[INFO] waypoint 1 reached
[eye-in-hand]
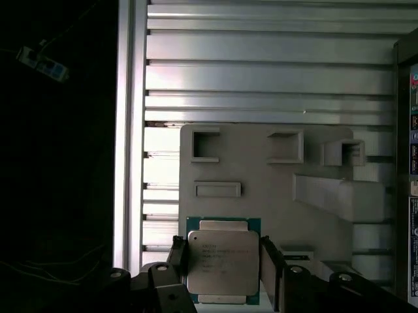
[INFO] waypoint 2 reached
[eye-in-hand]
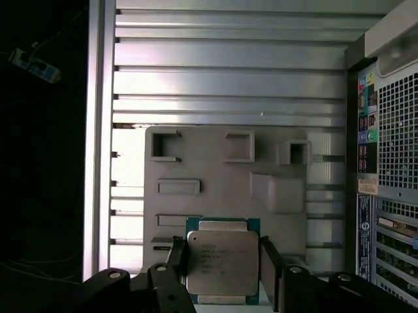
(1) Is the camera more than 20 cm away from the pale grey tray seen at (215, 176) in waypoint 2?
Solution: yes
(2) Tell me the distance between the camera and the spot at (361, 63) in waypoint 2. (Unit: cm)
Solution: approximately 31.1 cm
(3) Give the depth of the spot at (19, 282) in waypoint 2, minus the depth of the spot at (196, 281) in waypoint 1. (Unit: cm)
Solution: 104.4 cm
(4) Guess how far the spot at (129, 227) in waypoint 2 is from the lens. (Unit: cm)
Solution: approximately 35.2 cm
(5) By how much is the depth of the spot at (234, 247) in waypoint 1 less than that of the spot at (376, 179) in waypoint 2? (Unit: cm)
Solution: 14.6 cm
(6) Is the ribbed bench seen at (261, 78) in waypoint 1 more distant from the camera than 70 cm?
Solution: no
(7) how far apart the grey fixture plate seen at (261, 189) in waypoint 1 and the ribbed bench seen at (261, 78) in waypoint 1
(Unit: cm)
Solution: approximately 14.1 cm
